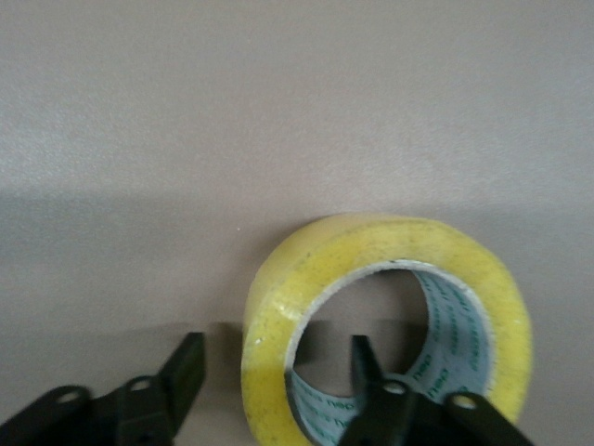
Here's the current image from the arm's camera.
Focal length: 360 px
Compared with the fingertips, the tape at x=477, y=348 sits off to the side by 8.0 centimeters right.
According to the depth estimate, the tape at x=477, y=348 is 14.0 centimeters from the camera.
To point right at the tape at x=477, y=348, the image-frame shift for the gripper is up.
